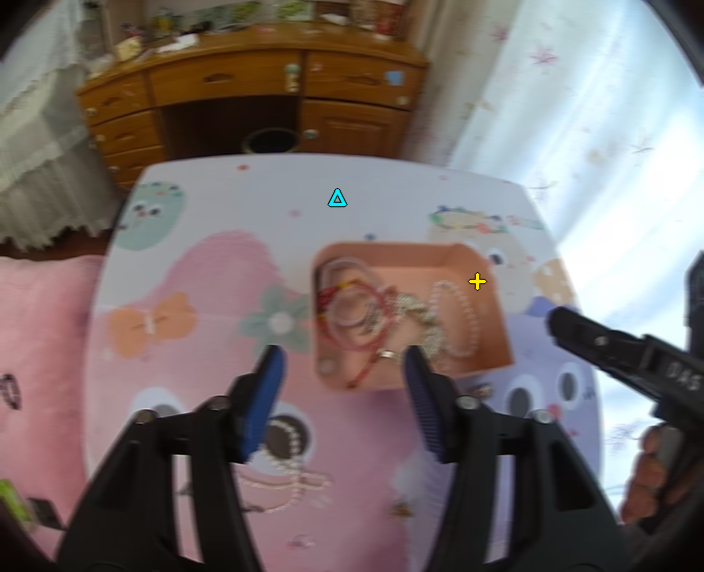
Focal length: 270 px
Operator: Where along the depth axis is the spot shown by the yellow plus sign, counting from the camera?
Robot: 25.9 cm
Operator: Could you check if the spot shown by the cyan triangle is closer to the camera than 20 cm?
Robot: no
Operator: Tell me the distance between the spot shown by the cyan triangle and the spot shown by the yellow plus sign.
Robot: 19.1 cm
